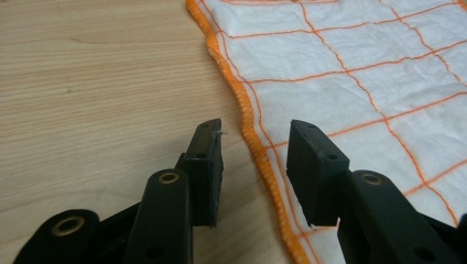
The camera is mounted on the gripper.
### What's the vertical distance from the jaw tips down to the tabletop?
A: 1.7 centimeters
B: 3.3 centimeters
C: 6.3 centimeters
A

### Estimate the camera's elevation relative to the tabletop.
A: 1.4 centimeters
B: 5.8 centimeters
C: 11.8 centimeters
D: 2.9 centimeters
C

